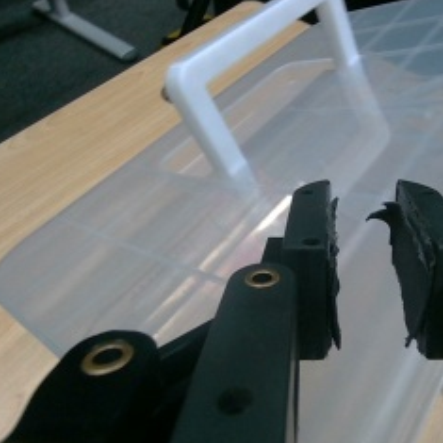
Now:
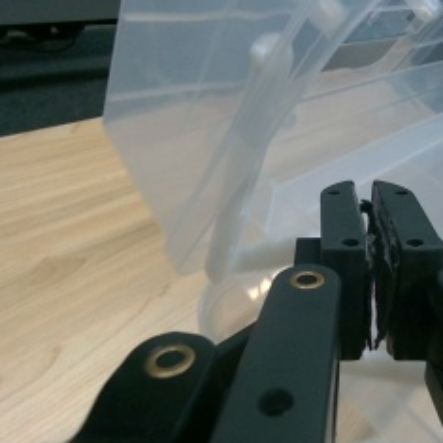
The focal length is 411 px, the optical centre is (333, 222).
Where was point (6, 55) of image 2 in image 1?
out of view
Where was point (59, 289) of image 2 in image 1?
[7, 341]
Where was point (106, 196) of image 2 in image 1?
[26, 236]
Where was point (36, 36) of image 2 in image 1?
out of view
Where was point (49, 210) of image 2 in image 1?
out of view
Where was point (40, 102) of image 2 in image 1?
out of view
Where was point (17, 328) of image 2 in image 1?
out of view
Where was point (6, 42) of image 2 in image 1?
out of view
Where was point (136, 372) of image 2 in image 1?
on the gripper
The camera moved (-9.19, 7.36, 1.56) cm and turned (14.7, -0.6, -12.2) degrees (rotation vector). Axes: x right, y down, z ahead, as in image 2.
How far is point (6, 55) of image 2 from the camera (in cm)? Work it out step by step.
Match in image 1: out of view, so can't triangulate
Estimated depth ≈ 161.1 cm
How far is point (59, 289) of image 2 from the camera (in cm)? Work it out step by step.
Match in image 1: (7, 341)
Lens distortion: too large to triangulate
Estimated depth ≈ 29.8 cm
